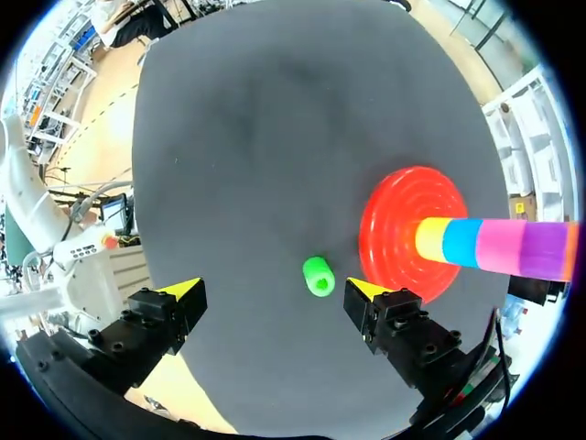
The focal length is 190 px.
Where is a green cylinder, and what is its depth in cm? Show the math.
Location: (320, 276)
Edges: (305, 280), (333, 273)
Size in pixels = √((333 − 305)² + (280 − 273)²) = 29 px
True size ≈ 2.4 cm
Depth = focal length × true size / size in pixels = 190 × 2.4 / 29 = 15.7 cm
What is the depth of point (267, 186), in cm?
21.3
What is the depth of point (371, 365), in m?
0.187
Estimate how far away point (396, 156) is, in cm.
19.9
